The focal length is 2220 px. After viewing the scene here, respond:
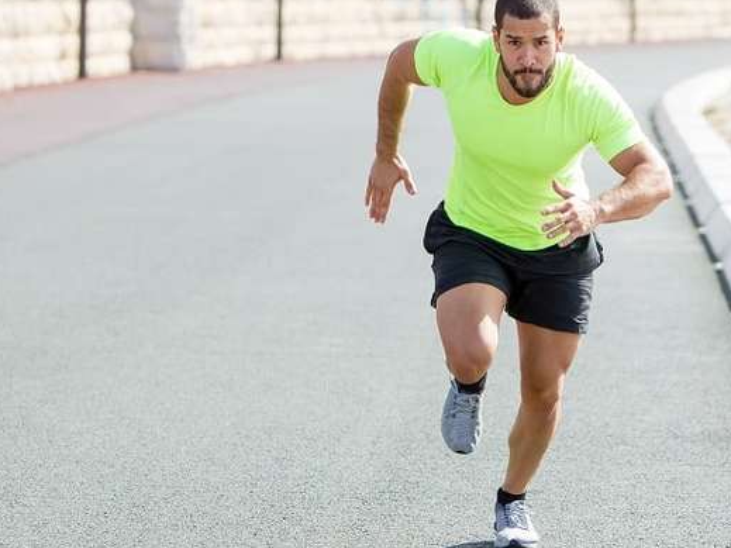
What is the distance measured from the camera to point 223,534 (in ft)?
22.0

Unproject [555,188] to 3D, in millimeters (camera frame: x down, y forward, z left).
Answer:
(-232, 5995, -514)

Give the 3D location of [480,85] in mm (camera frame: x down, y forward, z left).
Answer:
(-551, 6476, -337)

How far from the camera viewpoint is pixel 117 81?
96.9ft

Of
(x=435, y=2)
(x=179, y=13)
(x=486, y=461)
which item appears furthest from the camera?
(x=435, y=2)

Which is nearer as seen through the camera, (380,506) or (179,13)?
(380,506)

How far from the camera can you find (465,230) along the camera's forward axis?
678 cm

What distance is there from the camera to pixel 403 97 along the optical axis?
7061 mm

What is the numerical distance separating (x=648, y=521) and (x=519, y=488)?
0.53 m

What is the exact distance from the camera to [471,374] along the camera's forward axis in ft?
21.7

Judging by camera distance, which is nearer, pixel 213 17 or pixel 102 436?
pixel 102 436

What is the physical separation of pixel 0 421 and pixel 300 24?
29392mm

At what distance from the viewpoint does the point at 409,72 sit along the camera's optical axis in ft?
22.6

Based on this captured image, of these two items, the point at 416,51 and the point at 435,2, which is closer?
the point at 416,51

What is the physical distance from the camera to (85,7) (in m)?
29.5

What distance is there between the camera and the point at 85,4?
2951 centimetres

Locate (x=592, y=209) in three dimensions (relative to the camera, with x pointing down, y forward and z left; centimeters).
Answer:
(-17, 591, -60)

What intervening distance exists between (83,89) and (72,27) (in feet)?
6.34

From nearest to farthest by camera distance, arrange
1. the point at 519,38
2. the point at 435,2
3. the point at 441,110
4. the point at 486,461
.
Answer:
the point at 519,38 < the point at 486,461 < the point at 441,110 < the point at 435,2

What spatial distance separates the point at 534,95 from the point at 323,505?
1618 millimetres

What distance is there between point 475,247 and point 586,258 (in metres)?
0.35

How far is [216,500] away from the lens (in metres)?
7.17

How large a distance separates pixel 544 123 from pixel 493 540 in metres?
1.29
